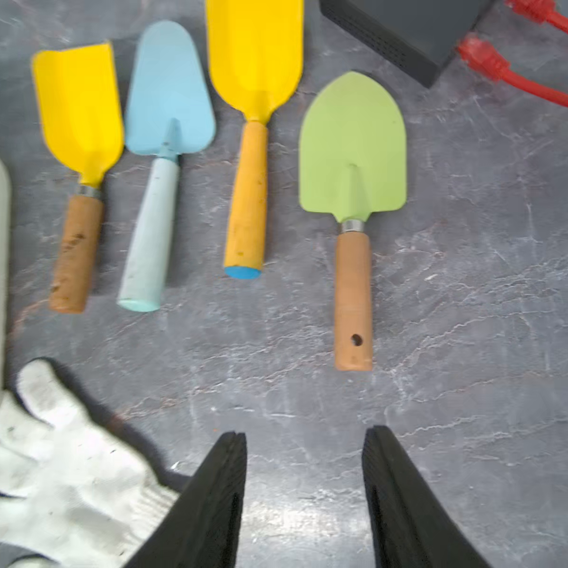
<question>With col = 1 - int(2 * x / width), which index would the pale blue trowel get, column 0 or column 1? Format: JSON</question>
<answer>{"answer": "column 1"}</answer>
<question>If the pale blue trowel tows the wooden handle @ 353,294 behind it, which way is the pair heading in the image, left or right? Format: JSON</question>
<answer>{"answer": "left"}</answer>
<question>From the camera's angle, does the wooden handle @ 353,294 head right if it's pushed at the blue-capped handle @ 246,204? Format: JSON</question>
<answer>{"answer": "no"}</answer>
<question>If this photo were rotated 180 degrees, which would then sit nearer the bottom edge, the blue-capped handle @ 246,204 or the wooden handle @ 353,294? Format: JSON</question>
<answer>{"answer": "the blue-capped handle"}</answer>
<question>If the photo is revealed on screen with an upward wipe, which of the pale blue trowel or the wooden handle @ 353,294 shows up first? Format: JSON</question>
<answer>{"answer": "the wooden handle"}</answer>
